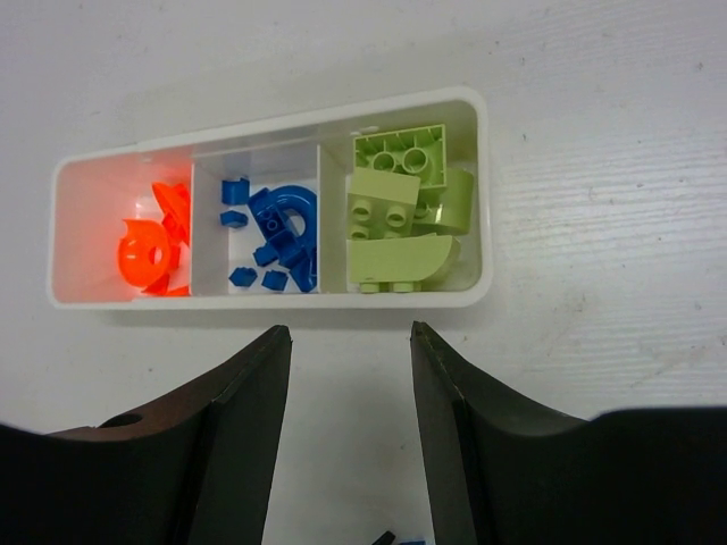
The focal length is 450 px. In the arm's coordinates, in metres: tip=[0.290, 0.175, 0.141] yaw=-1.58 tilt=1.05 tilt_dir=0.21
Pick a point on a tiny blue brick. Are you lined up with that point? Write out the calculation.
Tiny blue brick: pixel (276, 278)
Going straight down, the gripper lands at: (430, 334)
Gap right in the picture ~ -0.091 m
Gap up in the picture ~ 0.035 m
Picture right, in the arm's axes = (cos(yaw), sin(yaw)) = (cos(-1.58), sin(-1.58)) = (-0.009, -1.000)
Picture up, in the arm's axes = (-sin(yaw), cos(yaw)) = (1.000, -0.009)
Move = gap right * picture right + gap up * picture up = -0.091 * (-0.009, -1.000) + 0.035 * (1.000, -0.009) = (0.036, 0.091) m
Target = tip + move = (0.290, 0.175) + (0.036, 0.091) = (0.326, 0.266) m
Distance to move = sqrt(0.036**2 + 0.091**2) = 0.098 m
Lined up (within 0.02 m)? 0.098 >= 0.02, so no
